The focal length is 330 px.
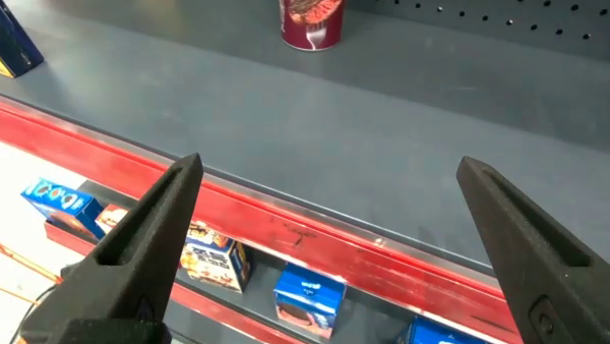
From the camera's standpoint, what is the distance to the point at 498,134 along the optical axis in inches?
11.87

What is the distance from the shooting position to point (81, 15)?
1.400ft

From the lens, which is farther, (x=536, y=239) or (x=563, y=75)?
(x=563, y=75)

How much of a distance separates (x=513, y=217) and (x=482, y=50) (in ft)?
1.21

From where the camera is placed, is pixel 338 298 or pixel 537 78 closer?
pixel 537 78

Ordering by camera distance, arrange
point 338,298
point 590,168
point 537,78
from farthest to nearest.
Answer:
point 338,298 → point 537,78 → point 590,168

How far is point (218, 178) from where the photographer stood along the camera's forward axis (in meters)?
0.28

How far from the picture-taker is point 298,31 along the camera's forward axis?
0.36m

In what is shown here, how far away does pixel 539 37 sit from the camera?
0.39 metres

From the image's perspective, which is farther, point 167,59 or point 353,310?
point 353,310

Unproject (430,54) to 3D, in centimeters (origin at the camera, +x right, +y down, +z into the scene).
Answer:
(14.3, -13.4, 38.0)

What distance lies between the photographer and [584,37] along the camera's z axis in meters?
0.38

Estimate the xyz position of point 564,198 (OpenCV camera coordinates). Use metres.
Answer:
(0.206, 0.021, 0.260)

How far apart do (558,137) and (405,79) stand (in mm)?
152

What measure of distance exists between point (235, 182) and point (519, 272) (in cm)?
21.8

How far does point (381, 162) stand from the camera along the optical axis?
10.99 inches

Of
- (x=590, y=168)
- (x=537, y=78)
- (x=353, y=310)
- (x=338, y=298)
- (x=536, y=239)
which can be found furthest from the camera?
(x=353, y=310)

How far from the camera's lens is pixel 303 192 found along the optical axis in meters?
0.26

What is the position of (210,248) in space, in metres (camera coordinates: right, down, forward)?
(-0.149, 0.121, 0.524)

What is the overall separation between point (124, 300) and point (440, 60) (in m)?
0.39

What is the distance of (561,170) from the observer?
0.28 metres

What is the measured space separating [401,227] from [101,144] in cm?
27.9

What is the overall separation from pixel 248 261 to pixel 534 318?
572 millimetres
